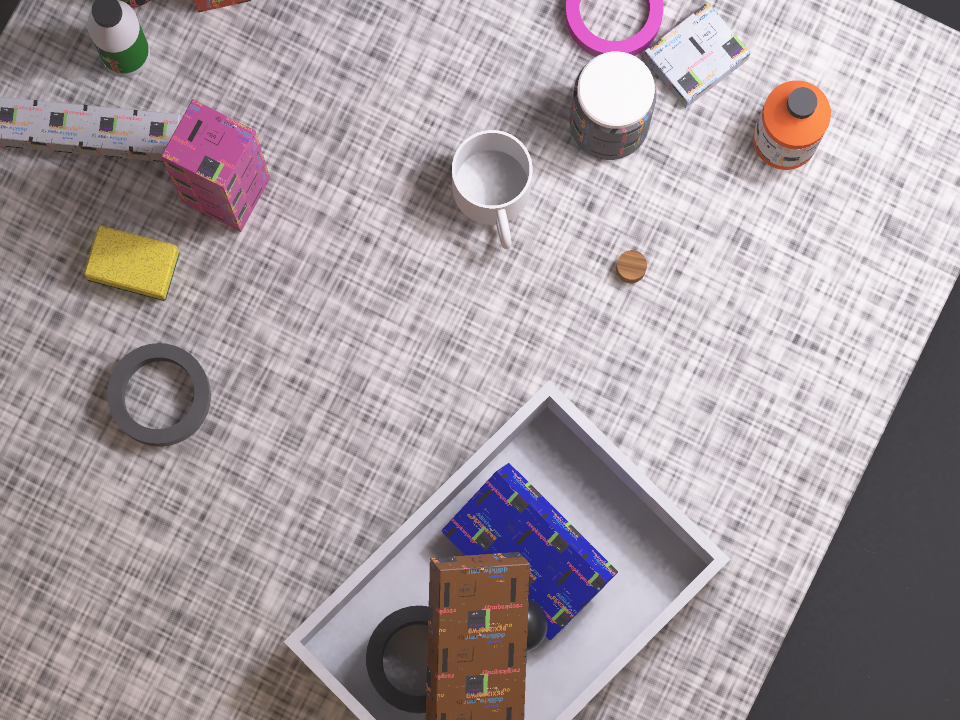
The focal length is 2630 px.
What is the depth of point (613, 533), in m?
2.747
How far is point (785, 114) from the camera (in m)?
2.696
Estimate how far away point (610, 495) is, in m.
2.754
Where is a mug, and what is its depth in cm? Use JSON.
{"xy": [492, 179], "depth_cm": 281.0}
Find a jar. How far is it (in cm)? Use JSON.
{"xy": [612, 105], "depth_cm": 268.7}
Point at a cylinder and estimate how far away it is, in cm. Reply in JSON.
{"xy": [631, 266], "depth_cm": 277.8}
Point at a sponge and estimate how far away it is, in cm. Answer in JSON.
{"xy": [131, 263], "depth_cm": 276.4}
